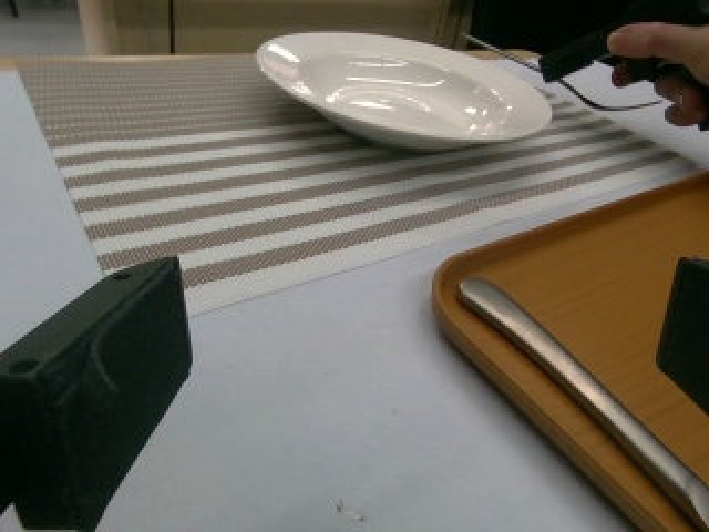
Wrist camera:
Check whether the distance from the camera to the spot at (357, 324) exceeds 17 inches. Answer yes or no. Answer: No.
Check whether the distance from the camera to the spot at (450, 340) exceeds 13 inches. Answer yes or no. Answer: No.
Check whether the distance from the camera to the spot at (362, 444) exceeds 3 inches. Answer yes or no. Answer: Yes.
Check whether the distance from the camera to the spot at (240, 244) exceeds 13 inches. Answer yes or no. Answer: No.
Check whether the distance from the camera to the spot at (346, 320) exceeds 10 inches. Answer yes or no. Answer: No.
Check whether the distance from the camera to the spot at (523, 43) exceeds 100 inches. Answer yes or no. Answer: No.
